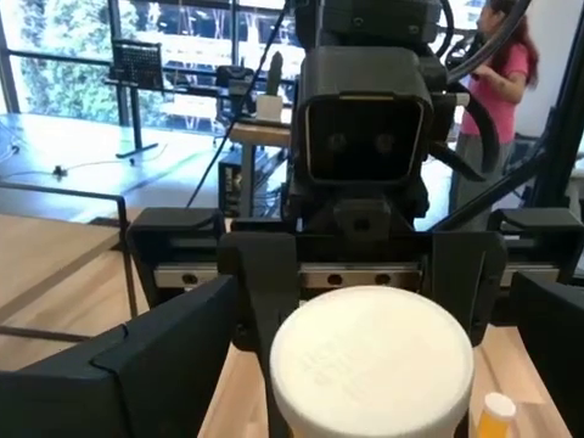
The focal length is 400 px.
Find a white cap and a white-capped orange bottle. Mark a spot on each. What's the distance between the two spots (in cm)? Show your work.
White cap: at (372, 353), depth ≈ 8.7 cm
White-capped orange bottle: at (499, 411), depth ≈ 33.7 cm
Offset across the image ≈ 18.8 cm
Depth offset = 33.7 − 8.7 = 25.0 cm
Distance = √(offset across the image² + depth offset²) = √(18.8² + 25.0²) = 31.3 cm
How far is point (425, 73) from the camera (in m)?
0.158
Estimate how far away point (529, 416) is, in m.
0.413
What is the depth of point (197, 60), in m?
3.889
